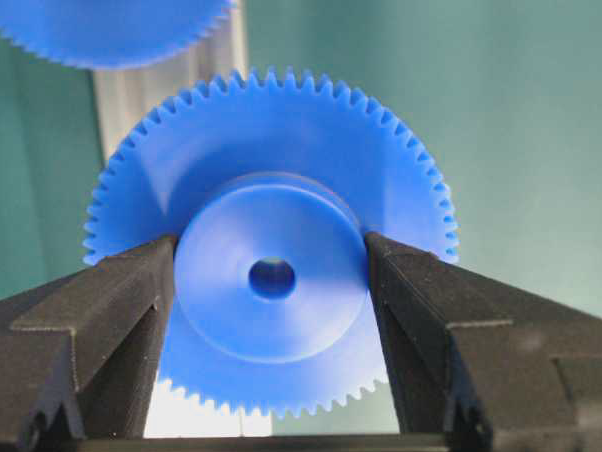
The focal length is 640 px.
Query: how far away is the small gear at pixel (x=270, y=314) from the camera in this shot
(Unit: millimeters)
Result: Roughly 164 millimeters.
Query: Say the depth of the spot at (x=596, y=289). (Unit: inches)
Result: 12.6 inches, roughly.
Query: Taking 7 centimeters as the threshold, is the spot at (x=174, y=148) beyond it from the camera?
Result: yep
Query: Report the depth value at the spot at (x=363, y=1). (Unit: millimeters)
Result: I'd say 279 millimeters.
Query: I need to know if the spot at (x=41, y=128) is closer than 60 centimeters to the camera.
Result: yep
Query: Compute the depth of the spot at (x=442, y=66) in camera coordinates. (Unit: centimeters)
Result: 28.7 centimeters, roughly.
